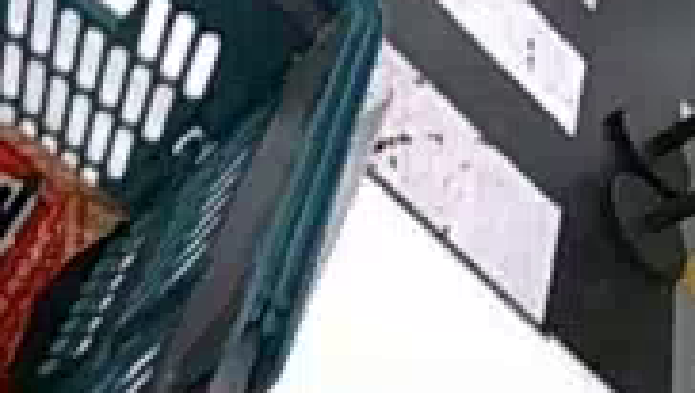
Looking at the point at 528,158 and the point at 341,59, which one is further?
the point at 528,158

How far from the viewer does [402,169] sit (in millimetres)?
1827

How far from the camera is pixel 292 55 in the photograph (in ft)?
0.780

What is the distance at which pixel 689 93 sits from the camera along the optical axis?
10.636 ft

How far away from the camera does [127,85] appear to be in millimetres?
257

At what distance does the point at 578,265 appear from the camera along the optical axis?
84.41 inches

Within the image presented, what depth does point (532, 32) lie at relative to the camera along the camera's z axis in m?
2.589

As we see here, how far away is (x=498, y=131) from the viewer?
217.8 centimetres

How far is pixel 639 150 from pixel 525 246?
79.2 cm

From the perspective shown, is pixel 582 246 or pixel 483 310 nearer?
pixel 483 310

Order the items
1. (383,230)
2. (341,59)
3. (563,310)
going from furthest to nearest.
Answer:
(563,310) > (383,230) > (341,59)

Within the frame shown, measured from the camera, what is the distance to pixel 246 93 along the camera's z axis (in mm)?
250

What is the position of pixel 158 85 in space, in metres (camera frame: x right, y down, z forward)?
(-0.059, -0.035, 0.255)

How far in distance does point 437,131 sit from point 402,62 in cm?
18.8

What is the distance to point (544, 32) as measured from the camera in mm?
2643

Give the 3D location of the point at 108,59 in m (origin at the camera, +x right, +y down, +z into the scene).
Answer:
(-0.075, -0.043, 0.253)

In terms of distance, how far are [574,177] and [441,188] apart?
0.604 metres

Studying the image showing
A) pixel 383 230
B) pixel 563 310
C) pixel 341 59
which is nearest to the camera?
pixel 341 59

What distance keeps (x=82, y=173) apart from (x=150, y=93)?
4.6 centimetres

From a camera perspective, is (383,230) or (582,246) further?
(582,246)

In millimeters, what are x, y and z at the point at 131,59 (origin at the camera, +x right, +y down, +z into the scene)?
(-67, -43, 251)

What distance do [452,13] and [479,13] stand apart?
0.133 meters

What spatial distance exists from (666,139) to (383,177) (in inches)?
49.93
